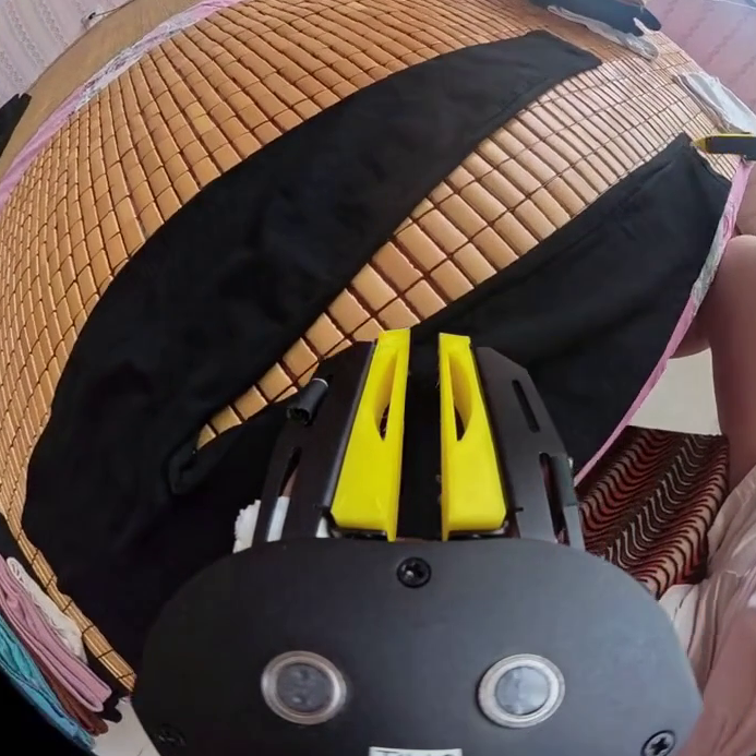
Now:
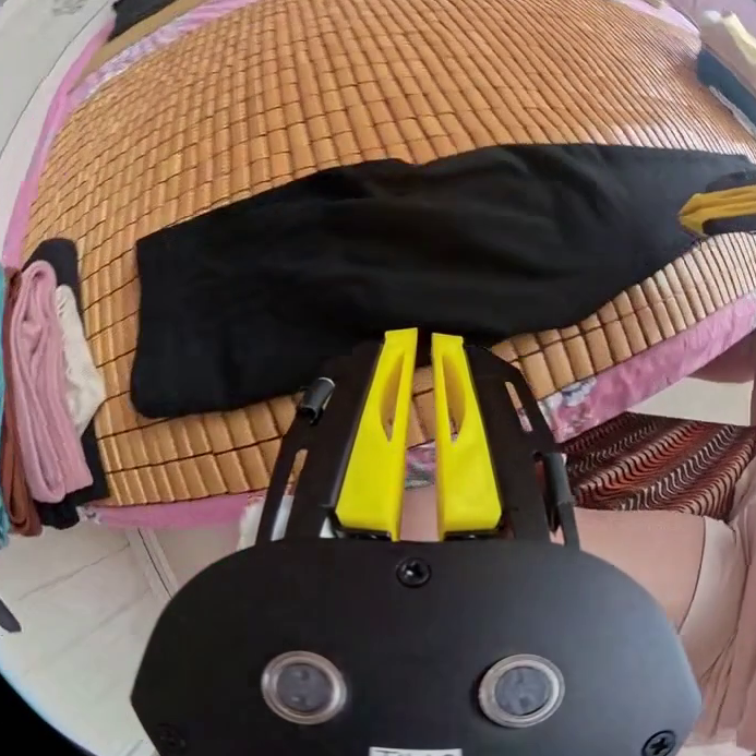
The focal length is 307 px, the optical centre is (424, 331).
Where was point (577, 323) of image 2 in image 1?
hidden
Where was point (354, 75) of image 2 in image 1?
[72, 266]
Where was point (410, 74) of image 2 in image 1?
[114, 231]
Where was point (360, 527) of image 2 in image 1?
on the gripper
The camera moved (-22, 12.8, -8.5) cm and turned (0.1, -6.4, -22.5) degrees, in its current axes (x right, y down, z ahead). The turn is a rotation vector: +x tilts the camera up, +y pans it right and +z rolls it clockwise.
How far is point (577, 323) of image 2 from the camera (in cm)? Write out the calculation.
Match in image 1: hidden, so can't triangulate
Estimated depth: about 28.2 cm
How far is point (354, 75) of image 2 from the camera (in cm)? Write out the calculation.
Match in image 1: (72, 266)
Lens distortion: too large to triangulate
Estimated depth: about 32.1 cm
